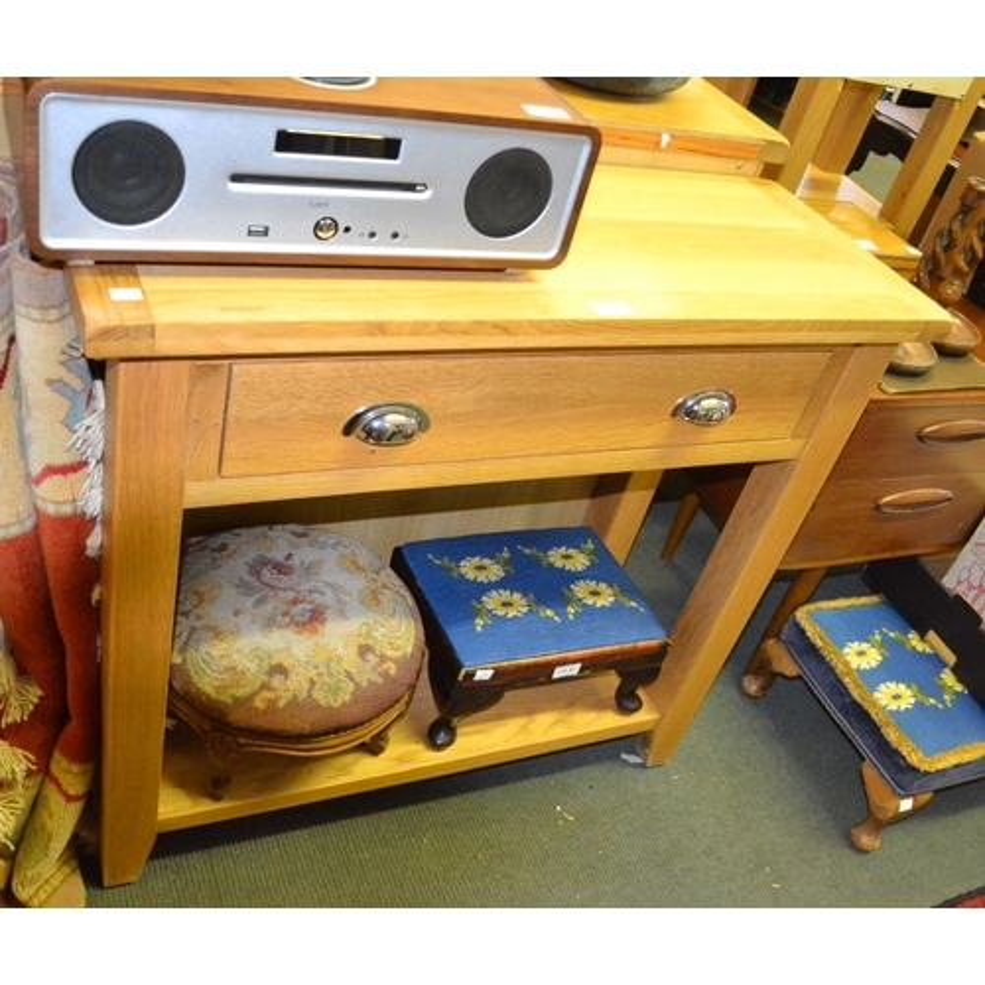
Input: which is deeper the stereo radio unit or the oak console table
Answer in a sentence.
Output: I'd go with the oak console table.
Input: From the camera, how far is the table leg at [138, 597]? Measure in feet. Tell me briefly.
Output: Close to 4.9 ft.
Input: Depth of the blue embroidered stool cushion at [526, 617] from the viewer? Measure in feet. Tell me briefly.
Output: Approximately 6.2 ft.
